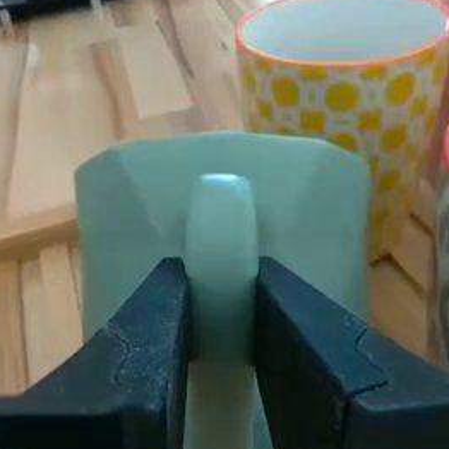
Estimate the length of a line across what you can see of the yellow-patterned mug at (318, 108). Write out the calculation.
True size ≈ 8.2 cm
Edges: (242, 92), (433, 133)
Size in the image = √((433 − 242)² + (133 − 92)²) = 195 px
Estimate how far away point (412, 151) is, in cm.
23.0
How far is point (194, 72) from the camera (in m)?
0.47
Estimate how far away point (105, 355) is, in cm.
6.7
